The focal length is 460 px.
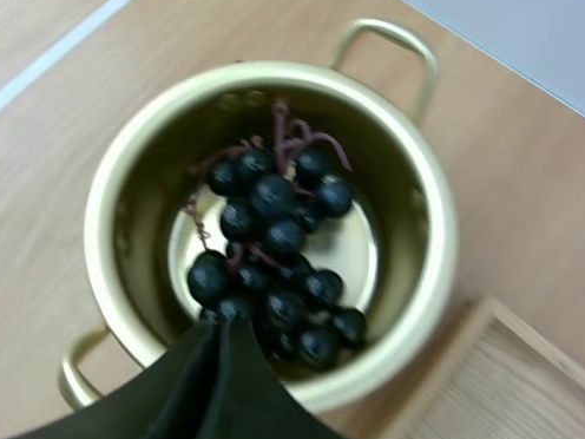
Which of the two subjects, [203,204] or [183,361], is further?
[203,204]

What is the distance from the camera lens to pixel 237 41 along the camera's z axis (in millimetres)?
317

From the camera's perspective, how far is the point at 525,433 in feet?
0.765

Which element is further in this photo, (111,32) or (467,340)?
(111,32)

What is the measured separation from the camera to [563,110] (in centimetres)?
30.1

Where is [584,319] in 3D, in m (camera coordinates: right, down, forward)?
(0.163, 0.056, 0.260)

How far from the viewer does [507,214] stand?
0.279m

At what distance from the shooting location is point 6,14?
12.69 inches

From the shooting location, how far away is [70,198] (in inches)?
10.97

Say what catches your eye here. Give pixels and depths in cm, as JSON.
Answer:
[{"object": "pot", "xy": [431, 224], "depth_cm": 20.1}]

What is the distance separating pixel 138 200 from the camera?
0.222m

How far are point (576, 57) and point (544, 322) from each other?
0.605ft

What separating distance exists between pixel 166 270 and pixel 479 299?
176 mm

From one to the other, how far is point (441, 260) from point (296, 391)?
8.0 centimetres

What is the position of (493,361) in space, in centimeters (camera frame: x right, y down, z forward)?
(10.6, 7.5, 24.4)

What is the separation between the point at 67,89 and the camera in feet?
0.996

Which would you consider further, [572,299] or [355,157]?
[572,299]

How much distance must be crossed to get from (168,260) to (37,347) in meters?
0.089
